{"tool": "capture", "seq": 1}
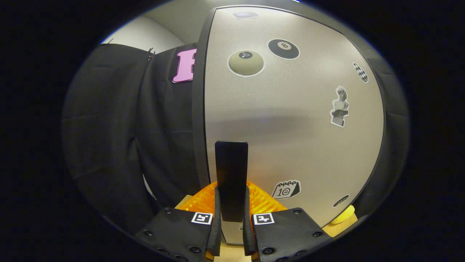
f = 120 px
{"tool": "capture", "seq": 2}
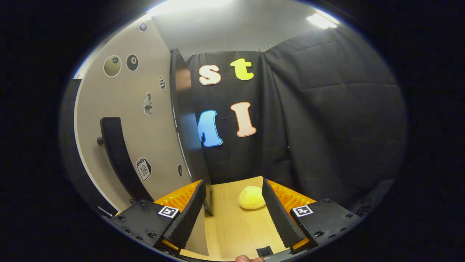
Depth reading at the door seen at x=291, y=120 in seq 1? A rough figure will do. The depth is 14 centimeters.
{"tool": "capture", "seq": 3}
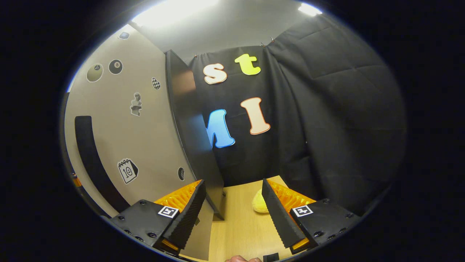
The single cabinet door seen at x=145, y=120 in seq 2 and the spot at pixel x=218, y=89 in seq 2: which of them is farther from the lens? My answer is the spot at pixel x=218, y=89 in seq 2.
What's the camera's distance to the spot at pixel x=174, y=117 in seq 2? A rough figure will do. Around 12 centimeters.
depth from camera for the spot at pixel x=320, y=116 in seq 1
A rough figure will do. I'd estimate 13 centimeters.
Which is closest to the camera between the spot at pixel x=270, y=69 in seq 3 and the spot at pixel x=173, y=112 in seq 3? The nearer one is the spot at pixel x=173, y=112 in seq 3.
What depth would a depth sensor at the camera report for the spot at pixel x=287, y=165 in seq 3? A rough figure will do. About 29 centimeters from the camera.
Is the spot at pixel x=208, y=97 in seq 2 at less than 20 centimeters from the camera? no
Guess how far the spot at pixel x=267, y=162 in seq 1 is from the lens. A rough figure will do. The camera is 15 centimeters from the spot at pixel x=267, y=162 in seq 1.
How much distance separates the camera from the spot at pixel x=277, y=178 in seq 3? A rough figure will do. 26 centimeters from the camera.
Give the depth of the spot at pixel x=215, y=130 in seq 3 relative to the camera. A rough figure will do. Roughly 29 centimeters.
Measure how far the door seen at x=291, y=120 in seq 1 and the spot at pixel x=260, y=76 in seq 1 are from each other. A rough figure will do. About 8 centimeters.
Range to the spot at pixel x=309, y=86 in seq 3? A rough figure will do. Close to 20 centimeters.
